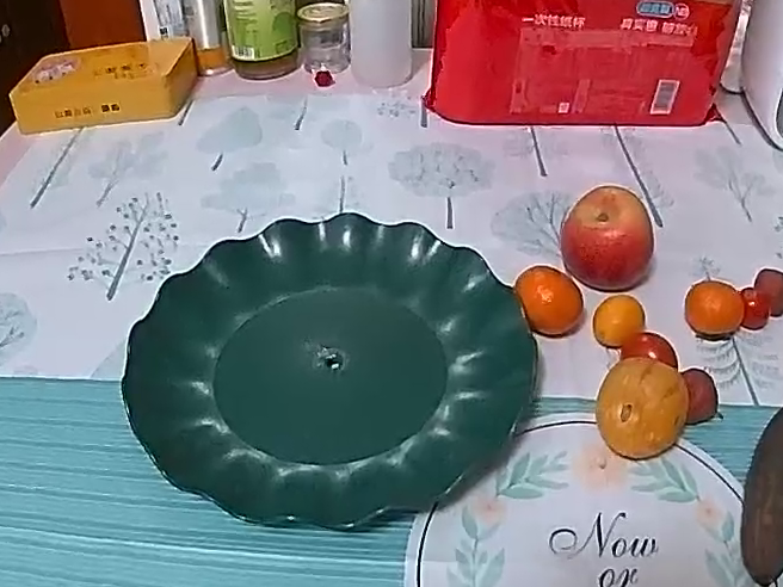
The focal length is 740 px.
Hit the apple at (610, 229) sideways toward the nearest side edge of the frame. Which way is that, left or right?
Answer:
right
Suppose a toy car drives from the apple straight to the photo's right side. Does it have to cross the middle of the photo?
Answer:
no
